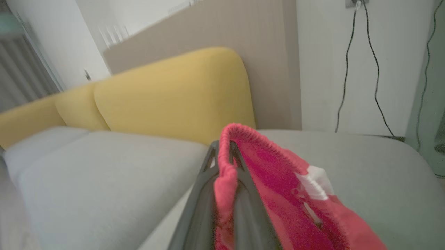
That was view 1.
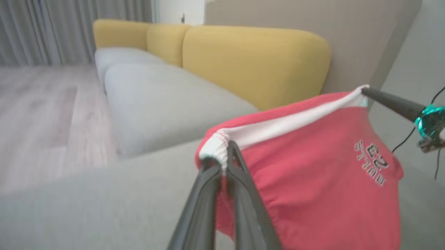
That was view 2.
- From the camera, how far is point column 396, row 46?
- roughly 0.737 metres
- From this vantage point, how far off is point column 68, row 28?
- roughly 2.435 metres
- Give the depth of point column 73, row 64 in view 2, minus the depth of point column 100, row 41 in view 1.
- 1.132 metres
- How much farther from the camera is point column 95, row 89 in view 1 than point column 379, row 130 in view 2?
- 0.294 metres
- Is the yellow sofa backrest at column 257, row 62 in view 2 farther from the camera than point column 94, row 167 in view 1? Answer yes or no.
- yes
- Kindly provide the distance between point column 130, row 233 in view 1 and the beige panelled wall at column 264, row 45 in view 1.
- roughly 0.826 metres
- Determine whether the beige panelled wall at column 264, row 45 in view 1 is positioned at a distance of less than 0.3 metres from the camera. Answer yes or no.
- no
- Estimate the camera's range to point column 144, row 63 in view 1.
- roughly 1.204 metres
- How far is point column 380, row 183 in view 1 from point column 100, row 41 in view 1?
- roughly 1.952 metres
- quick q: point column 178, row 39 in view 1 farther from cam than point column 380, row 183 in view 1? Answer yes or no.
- yes
